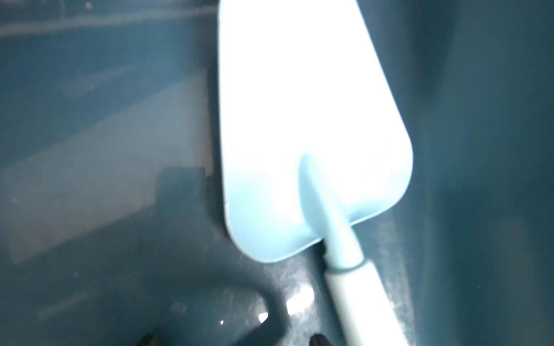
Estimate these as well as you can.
<question>Depth of the handle at pixel (x=375, y=338) from the viewer?
a) 3 cm b) 6 cm c) 2 cm d) 10 cm</question>
<answer>d)</answer>
<question>How far from the handle at pixel (x=375, y=338) is point (x=151, y=203)?
a) 94 cm b) 43 cm c) 19 cm d) 9 cm</question>
<answer>d)</answer>
<question>Tell me the distance from the camera to point (x=270, y=162).
a) 14 cm b) 10 cm</question>
<answer>b)</answer>
<question>I want to know how far point (x=35, y=38) is from the camera.
a) 8 cm b) 15 cm</question>
<answer>a)</answer>
<question>Looking at this photo, what's the depth of point (x=92, y=17)?
a) 5 cm b) 9 cm</question>
<answer>b)</answer>
<question>Between point (x=270, y=162) and point (x=313, y=64), how far is it (centimeters)?</question>
<answer>4 cm.</answer>
